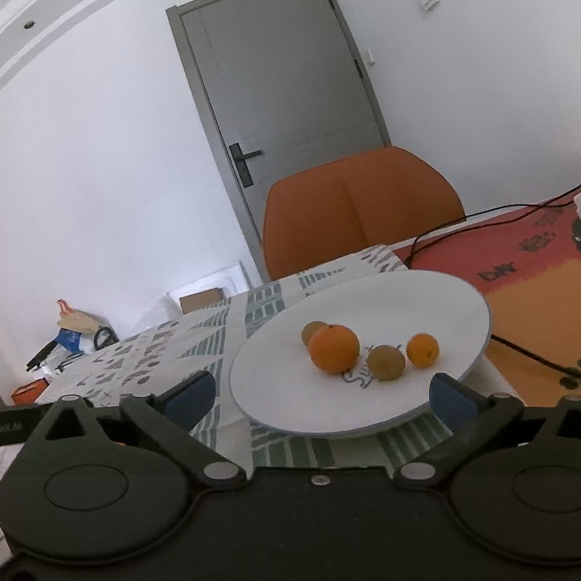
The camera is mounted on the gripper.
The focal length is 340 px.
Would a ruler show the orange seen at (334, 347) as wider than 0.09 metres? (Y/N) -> N
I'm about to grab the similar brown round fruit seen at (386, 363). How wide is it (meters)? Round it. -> 0.03 metres
